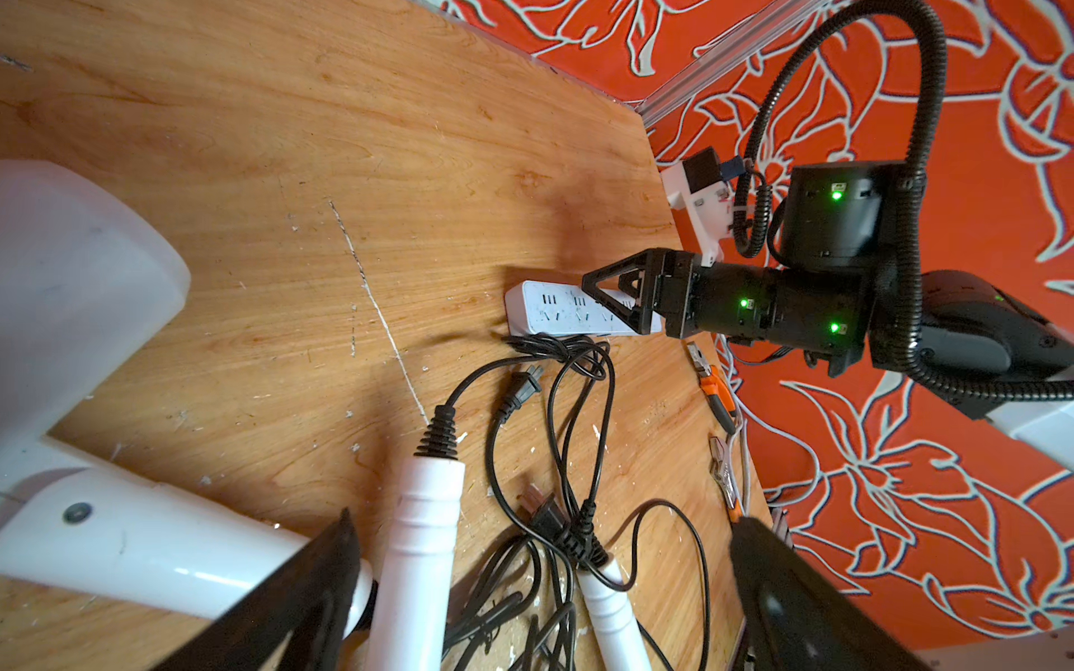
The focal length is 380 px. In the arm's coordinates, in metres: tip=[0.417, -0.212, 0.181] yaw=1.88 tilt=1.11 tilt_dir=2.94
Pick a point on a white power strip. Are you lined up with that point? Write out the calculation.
White power strip: pixel (550, 308)
Going straight down, the gripper lands at: (333, 521)
Gap right in the image ≈ 0.134 m
Gap up in the image ≈ 0.153 m
Image right, in the arm's axes = (cos(yaw), sin(yaw)) = (cos(1.88), sin(1.88)) = (-0.304, 0.953)
Image up, in the arm's axes = (-sin(yaw), cos(yaw)) = (-0.953, -0.304)
Move = gap right * image right + gap up * image up = 0.134 * (-0.304, 0.953) + 0.153 * (-0.953, -0.304) = (-0.187, 0.081) m
New position = tip + move = (0.417, -0.212) + (-0.187, 0.081) = (0.230, -0.131) m
Distance to move = sqrt((-0.187)^2 + 0.081^2) = 0.204 m
Lined up (within 0.02 m)? 0.204 >= 0.02, so no
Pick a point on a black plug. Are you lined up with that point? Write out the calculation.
Black plug: pixel (523, 387)
Going straight down, the gripper lands at: (333, 521)
Gap right in the image ≈ 0.117 m
Gap up in the image ≈ 0.087 m
Image right, in the arm's axes = (cos(yaw), sin(yaw)) = (cos(1.88), sin(1.88)) = (-0.304, 0.953)
Image up, in the arm's axes = (-sin(yaw), cos(yaw)) = (-0.953, -0.304)
Move = gap right * image right + gap up * image up = 0.117 * (-0.304, 0.953) + 0.087 * (-0.953, -0.304) = (-0.118, 0.085) m
New position = tip + move = (0.417, -0.212) + (-0.118, 0.085) = (0.299, -0.127) m
Distance to move = sqrt((-0.118)^2 + 0.085^2) = 0.145 m
Lined up (within 0.02 m)? 0.145 >= 0.02, so no
